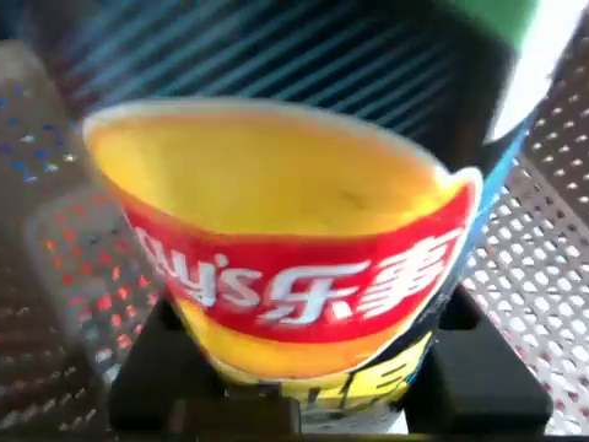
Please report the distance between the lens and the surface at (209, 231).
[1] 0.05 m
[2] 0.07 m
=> 1
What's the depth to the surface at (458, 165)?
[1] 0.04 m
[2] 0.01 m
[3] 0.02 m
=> 1
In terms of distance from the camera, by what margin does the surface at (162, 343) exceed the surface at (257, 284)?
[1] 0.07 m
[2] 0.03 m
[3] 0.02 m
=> 2
